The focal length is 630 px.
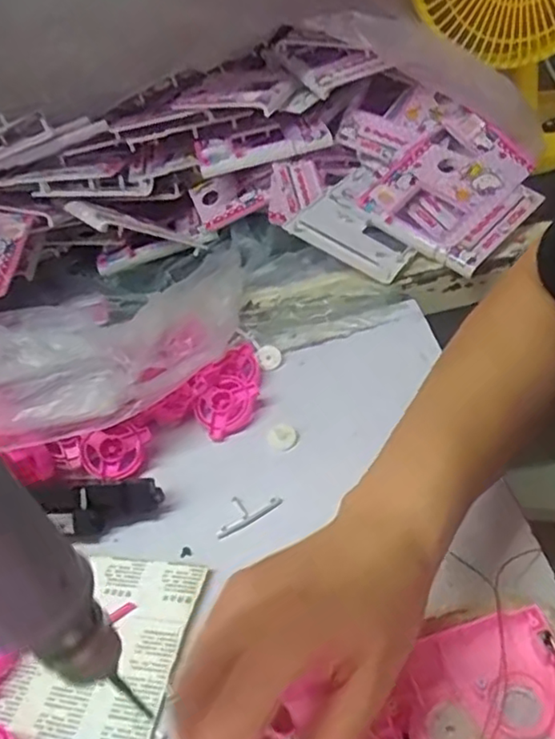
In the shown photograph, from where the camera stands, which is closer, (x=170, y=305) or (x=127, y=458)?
(x=127, y=458)

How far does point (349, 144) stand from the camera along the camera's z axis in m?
0.69

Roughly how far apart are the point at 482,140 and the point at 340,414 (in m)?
0.35

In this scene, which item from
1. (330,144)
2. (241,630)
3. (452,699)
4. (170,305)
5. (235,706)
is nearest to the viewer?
(235,706)

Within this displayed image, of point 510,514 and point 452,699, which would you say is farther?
point 510,514

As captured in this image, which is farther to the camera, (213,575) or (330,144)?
(330,144)

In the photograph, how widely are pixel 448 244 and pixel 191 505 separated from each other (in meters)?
0.34

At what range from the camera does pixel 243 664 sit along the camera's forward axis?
0.22m

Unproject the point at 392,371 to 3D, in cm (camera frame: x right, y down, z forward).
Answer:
(9.7, 0.2, 53.5)

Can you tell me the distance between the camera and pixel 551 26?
0.65 m

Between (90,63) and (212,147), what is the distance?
186mm

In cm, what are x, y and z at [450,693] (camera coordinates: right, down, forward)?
(8.6, 16.1, 30.0)

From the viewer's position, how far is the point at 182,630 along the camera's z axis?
38.6cm

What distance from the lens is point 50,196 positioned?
680 mm

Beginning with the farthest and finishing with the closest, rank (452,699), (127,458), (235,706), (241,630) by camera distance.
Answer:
1. (127,458)
2. (452,699)
3. (241,630)
4. (235,706)

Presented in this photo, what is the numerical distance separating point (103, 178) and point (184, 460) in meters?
0.34

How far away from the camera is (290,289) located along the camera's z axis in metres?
0.62

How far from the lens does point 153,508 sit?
46.1cm

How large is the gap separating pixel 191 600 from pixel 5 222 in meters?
0.46

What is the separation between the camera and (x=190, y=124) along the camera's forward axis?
2.312 ft

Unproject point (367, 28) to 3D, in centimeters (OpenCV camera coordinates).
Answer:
(8.8, -32.6, 63.0)

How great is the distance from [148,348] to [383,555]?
0.993 feet

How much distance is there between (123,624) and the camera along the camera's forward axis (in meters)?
0.40
